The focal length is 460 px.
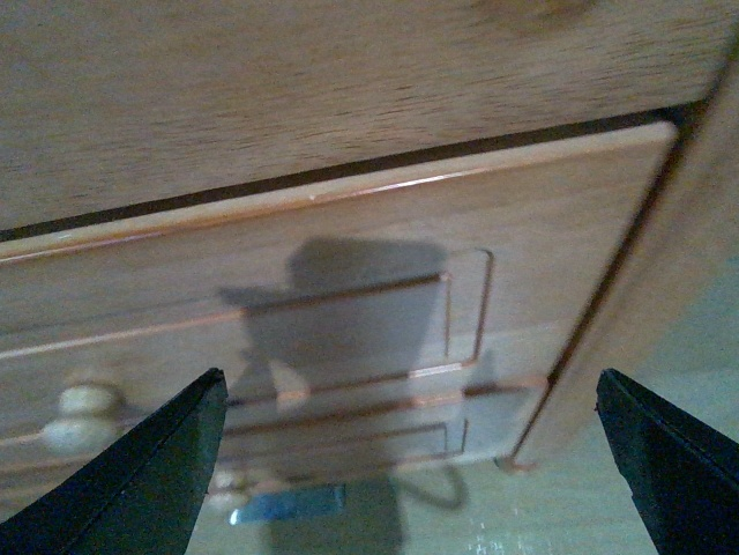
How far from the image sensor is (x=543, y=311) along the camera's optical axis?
164 mm

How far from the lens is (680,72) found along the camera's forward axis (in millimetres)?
93

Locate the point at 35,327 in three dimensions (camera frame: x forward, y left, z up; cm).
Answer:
(13.4, 9.8, -1.3)

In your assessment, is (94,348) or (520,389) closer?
(94,348)

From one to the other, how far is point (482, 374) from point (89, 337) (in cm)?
15.2

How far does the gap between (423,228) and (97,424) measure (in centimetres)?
14.8

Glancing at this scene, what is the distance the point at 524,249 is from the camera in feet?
0.430

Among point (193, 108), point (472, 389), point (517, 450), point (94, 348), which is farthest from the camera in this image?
point (517, 450)

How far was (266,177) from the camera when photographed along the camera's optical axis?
0.103 meters

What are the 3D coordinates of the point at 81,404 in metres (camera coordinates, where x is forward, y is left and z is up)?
(0.167, 0.106, -0.044)

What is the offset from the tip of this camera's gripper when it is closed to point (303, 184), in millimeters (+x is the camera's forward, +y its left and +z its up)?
(6, 23, 45)

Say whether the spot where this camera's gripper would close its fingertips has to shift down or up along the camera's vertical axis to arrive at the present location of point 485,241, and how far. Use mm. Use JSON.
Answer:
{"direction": "up", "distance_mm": 34}

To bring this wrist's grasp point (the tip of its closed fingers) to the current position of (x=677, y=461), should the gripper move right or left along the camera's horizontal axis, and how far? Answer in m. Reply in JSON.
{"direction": "right", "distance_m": 0.044}

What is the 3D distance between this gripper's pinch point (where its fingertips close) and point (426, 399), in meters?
0.126

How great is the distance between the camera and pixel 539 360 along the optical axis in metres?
0.198

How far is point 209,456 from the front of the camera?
9.3 centimetres

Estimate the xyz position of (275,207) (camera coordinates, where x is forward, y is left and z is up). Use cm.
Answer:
(10.8, 2.2, 1.8)

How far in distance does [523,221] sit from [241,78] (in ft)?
0.252

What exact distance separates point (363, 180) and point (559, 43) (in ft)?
0.156

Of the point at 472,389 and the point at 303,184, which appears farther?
the point at 472,389

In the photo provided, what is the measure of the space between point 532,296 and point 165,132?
0.119 metres

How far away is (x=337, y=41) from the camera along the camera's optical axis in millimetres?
82

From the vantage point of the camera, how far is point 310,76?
0.087 metres

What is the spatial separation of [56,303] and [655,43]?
15.5cm

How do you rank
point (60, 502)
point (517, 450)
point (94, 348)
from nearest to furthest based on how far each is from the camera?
point (60, 502) → point (94, 348) → point (517, 450)

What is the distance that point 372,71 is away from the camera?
87mm

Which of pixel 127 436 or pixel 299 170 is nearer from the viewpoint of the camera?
pixel 127 436
